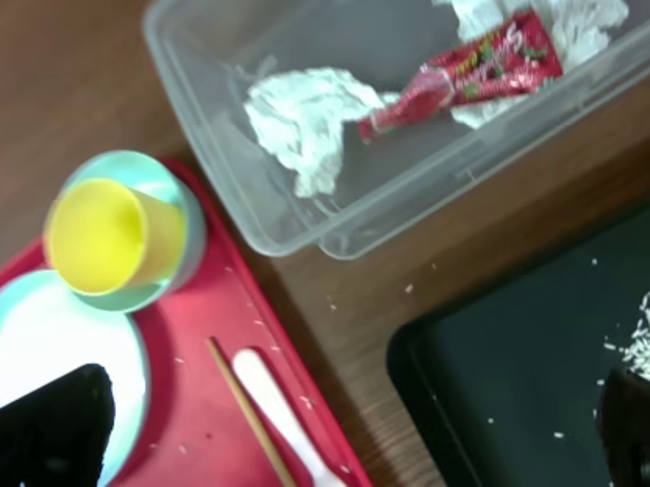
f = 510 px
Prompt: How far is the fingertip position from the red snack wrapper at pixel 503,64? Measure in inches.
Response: About 10.9in.

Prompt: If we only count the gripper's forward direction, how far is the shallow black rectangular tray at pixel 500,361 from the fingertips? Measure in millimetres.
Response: 188mm from the fingertips.

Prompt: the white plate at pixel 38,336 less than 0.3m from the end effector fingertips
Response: No.

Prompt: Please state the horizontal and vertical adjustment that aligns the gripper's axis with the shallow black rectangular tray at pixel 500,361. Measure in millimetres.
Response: Move the gripper 94mm to the right and 160mm down.

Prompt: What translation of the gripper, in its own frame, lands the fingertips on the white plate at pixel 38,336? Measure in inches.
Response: In the end effector's own frame, reaching the white plate at pixel 38,336 takes a move of 10.7in to the left, 8.2in down and 10.6in forward.

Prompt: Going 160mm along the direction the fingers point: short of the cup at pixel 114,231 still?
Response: Yes.

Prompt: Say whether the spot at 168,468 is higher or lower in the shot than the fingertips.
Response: The spot at 168,468 is lower in the shot.

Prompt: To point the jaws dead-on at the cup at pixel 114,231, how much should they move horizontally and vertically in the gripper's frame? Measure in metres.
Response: The alignment correction needed for the cup at pixel 114,231 in gripper coordinates is 0.173m to the left and 0.096m down.

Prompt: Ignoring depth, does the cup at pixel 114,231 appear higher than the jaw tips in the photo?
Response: Yes.

